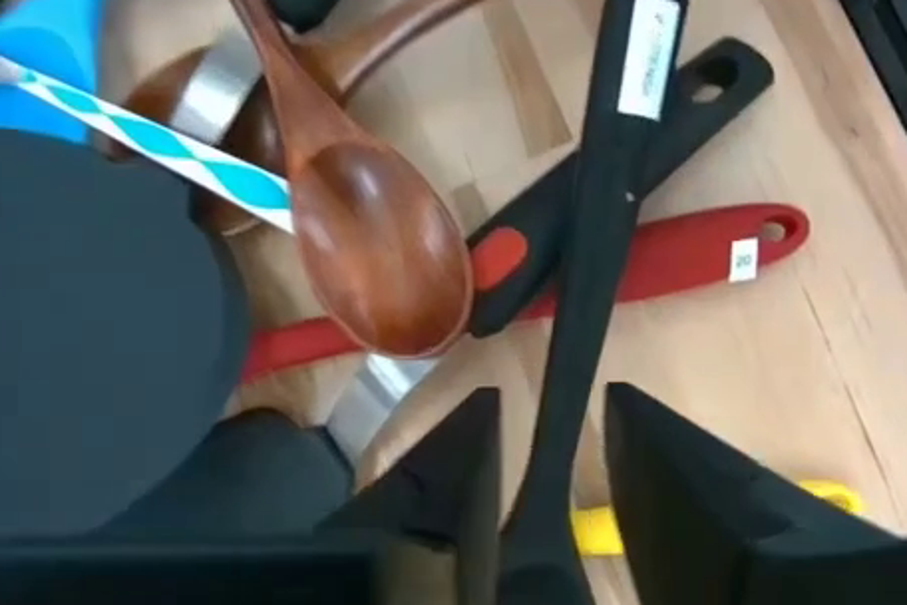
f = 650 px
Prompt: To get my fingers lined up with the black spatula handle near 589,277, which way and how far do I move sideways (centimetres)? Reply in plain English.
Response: With respect to the gripper tips, the lateral displacement of the black spatula handle near 589,277 is 1.3 centimetres to the right.

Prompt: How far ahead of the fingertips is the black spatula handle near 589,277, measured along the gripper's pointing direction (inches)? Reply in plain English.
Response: The gripper's remaining advance to be level with the black spatula handle near 589,277 is 2.4 inches.

